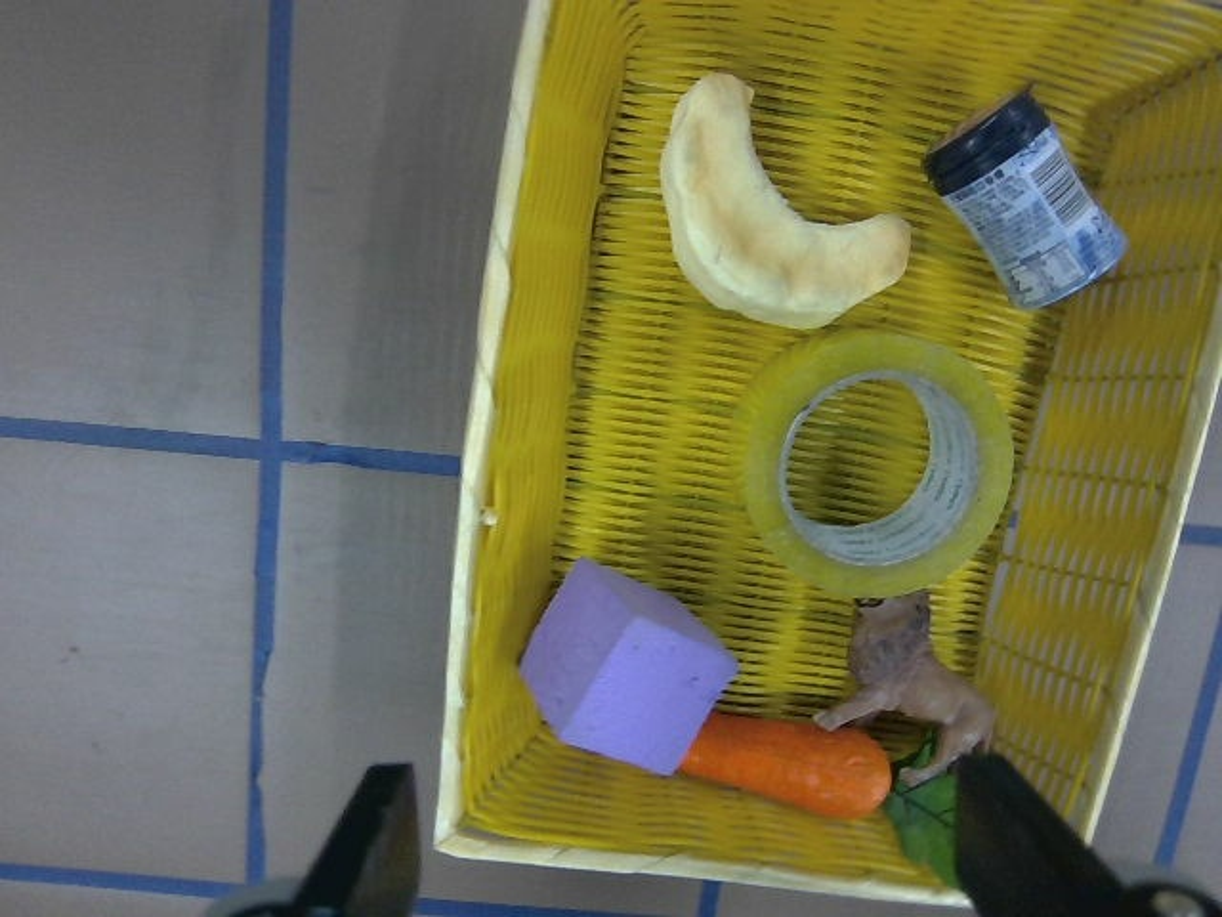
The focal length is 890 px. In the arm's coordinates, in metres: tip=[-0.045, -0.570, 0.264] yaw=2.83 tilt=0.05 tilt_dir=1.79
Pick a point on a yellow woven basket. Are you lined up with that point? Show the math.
Yellow woven basket: at (600, 457)
Spot straight below the gripper: (631, 506)
Offset right in the picture ≈ -0.014 m
Offset up in the picture ≈ 0.023 m
Picture right, in the arm's axes = (cos(yaw), sin(yaw)) = (cos(2.83), sin(2.83)) = (-0.952, 0.307)
Picture up, in the arm's axes = (-sin(yaw), cos(yaw)) = (-0.307, -0.952)
Move = offset right × picture right + offset up × picture up = -0.014 × (-0.952, 0.307) + 0.023 × (-0.307, -0.952) = (0.006, -0.026) m
Target = tip + move = (-0.045, -0.570) + (0.006, -0.026) = (-0.039, -0.596) m
Length of the move = √(0.006² + (-0.026)²) = 0.027 m
Lined up (within 0.02 m)? 0.027 ≥ 0.02, so no
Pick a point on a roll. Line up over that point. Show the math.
Roll: at (902, 553)
Spot straight below the gripper: (631, 506)
Offset right in the picture ≈ 0.113 m
Offset up in the picture ≈ -0.016 m
Picture right, in the arm's axes = (cos(yaw), sin(yaw)) = (cos(2.83), sin(2.83)) = (-0.952, 0.307)
Picture up, in the arm's axes = (-sin(yaw), cos(yaw)) = (-0.307, -0.952)
Move = offset right × picture right + offset up × picture up = 0.113 × (-0.952, 0.307) + (-0.016) × (-0.307, -0.952) = (-0.103, 0.050) m
Target = tip + move = (-0.045, -0.570) + (-0.103, 0.050) = (-0.148, -0.520) m
Length of the move = √((-0.103)² + 0.050²) = 0.114 m
Lined up before the move (within 0.02 m)? 0.114 ≥ 0.02, so no
